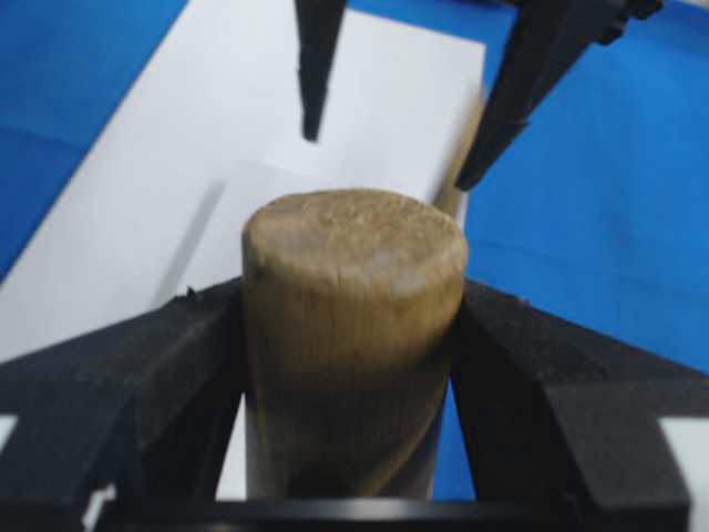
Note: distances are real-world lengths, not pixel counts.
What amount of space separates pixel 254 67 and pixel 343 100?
68mm

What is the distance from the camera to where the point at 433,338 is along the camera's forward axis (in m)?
0.120

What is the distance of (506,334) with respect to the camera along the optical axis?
0.373 ft

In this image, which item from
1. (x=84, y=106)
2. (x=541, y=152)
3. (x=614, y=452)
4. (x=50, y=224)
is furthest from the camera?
(x=541, y=152)

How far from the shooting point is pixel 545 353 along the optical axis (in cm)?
10.4

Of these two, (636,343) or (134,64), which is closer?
(636,343)

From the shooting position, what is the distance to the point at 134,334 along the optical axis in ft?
0.369

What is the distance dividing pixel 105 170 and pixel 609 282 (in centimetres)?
30.8

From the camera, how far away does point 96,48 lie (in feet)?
1.581

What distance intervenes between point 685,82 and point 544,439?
1.922 ft

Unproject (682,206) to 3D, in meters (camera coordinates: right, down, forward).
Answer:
(0.235, -0.039, 0.488)

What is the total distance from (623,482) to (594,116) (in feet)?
1.652

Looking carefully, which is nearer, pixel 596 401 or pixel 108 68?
pixel 596 401

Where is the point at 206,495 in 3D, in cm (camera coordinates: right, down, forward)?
(-2.4, 4.2, 12.6)

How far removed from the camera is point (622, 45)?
60.6 centimetres

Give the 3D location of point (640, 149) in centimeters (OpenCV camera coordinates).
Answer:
(22.0, -8.4, 52.0)

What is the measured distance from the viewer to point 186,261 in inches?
14.93

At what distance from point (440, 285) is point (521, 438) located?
1.08 inches

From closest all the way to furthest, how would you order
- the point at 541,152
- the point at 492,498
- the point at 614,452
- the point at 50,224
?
the point at 614,452
the point at 492,498
the point at 50,224
the point at 541,152

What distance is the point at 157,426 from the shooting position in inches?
3.91

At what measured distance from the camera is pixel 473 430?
130 millimetres

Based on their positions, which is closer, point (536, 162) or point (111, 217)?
point (111, 217)

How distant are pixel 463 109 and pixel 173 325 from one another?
42.1cm
